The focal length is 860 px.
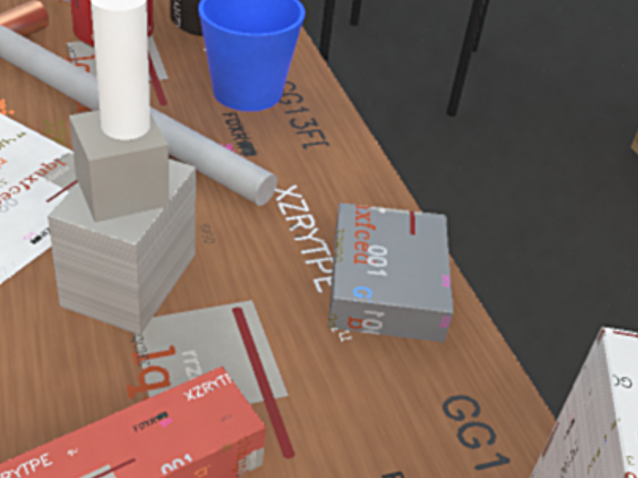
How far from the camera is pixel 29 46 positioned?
70.2 cm

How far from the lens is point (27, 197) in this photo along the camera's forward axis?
0.600 m

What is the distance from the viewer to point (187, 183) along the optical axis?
0.518m

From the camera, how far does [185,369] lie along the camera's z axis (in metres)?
0.504

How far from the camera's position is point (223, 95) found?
70.1 cm

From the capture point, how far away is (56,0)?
2.674ft

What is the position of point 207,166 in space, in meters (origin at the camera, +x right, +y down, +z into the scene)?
(-0.082, -0.053, 0.620)

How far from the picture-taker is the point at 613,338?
1.080 ft

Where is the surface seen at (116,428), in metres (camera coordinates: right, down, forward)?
(-0.102, 0.095, 0.427)

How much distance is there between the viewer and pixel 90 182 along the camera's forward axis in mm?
458

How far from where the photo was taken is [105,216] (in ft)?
1.566
